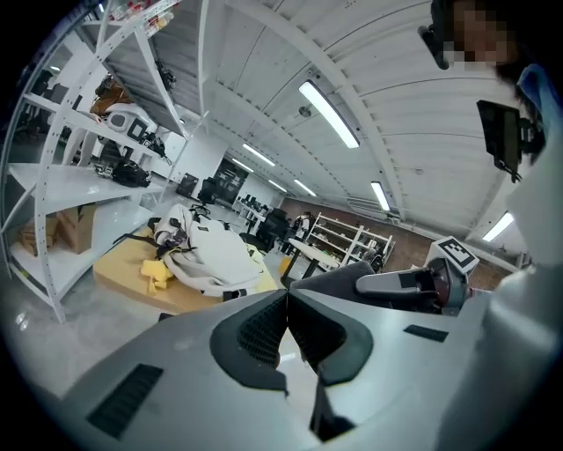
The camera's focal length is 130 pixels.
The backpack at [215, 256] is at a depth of 0.40 m.
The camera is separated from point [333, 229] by 4.83 m.
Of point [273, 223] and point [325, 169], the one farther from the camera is point [325, 169].
